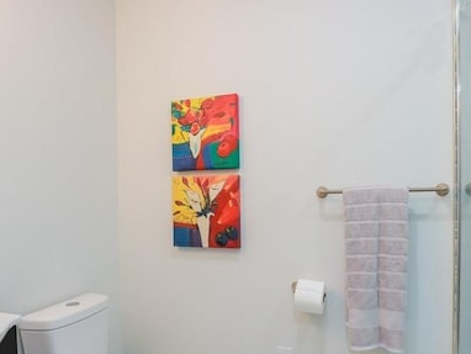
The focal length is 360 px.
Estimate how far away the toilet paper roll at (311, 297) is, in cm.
157.5
